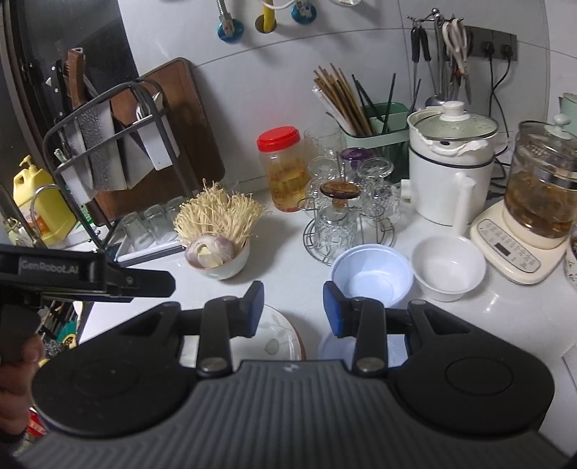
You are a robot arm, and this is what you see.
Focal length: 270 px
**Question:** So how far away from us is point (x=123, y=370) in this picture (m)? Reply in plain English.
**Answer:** The z-distance from the camera to point (x=123, y=370) is 0.046 meters.

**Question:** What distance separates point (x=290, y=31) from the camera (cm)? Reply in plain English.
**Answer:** The range from the camera to point (x=290, y=31) is 45.0 centimeters.

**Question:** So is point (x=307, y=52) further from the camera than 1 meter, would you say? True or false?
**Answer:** False.

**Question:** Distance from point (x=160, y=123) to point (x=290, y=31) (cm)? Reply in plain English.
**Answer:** The estimated distance from point (x=160, y=123) to point (x=290, y=31) is 32.4 centimeters.

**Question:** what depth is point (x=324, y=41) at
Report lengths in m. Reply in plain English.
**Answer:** Looking through the camera, point (x=324, y=41) is about 0.468 meters away.

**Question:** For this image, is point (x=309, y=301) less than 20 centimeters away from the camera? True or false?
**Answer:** False.

